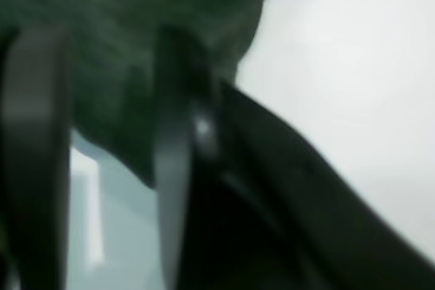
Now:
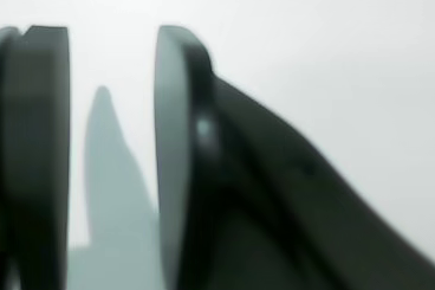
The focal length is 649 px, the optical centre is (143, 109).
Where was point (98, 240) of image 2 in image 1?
out of view
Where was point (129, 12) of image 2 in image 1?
out of view
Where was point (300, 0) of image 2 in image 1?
out of view
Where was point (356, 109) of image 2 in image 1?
out of view
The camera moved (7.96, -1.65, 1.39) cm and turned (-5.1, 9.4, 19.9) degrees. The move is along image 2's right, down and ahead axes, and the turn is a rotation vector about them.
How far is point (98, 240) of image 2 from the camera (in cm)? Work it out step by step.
Match in image 1: out of view, so can't triangulate
Depth ≈ 17.8 cm
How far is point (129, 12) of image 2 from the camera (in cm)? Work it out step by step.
Match in image 1: out of view, so can't triangulate
Depth ≈ 17.2 cm
